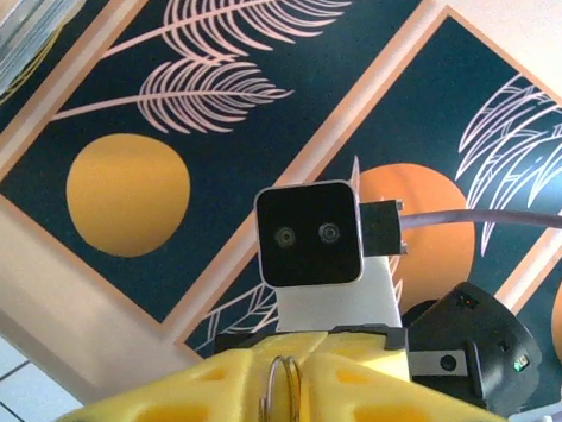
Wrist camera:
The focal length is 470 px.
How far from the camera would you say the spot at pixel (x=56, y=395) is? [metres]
about 0.560 m
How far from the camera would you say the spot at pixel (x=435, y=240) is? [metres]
about 0.683 m
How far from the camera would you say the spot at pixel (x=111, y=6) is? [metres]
about 0.663 m
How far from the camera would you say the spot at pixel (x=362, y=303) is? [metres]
about 0.193 m
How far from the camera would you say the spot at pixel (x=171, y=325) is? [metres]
about 0.675 m
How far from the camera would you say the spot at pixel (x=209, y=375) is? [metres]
about 0.081 m
